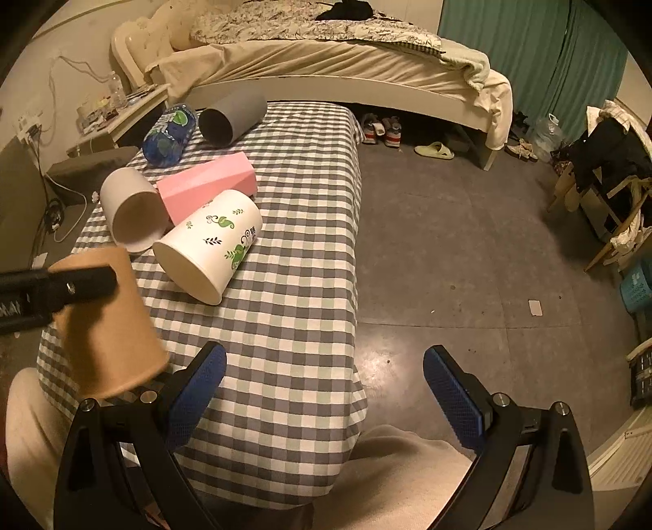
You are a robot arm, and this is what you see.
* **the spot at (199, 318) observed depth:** 0.192 metres
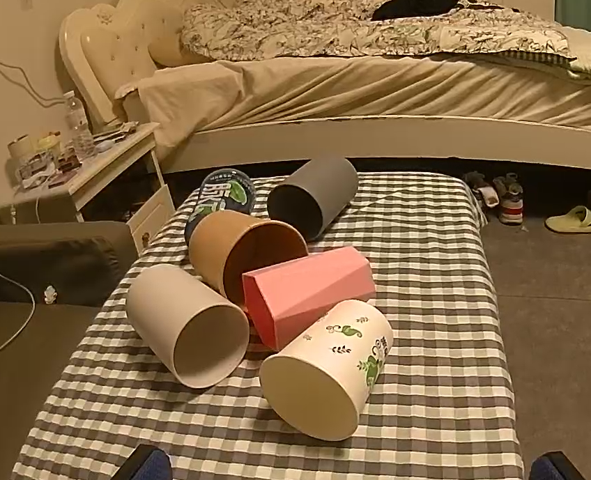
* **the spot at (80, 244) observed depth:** 0.774 metres
